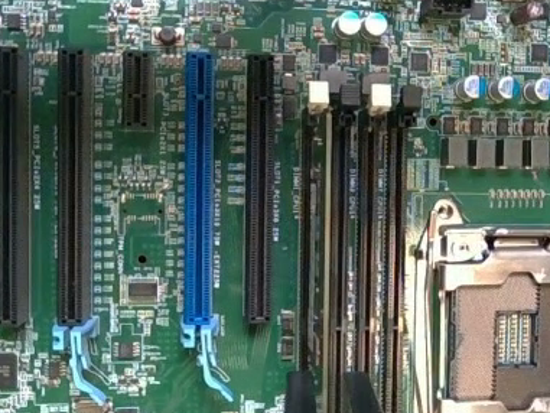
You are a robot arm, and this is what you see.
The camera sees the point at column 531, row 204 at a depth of 21.1 cm.
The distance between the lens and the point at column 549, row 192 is 21.1 cm.
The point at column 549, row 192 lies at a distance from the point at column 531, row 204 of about 0.8 cm.
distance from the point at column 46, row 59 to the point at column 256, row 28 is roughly 7.2 cm
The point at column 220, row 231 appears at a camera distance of 20.1 cm.
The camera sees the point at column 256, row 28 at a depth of 19.7 cm.
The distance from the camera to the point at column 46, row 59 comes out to 19.1 cm.
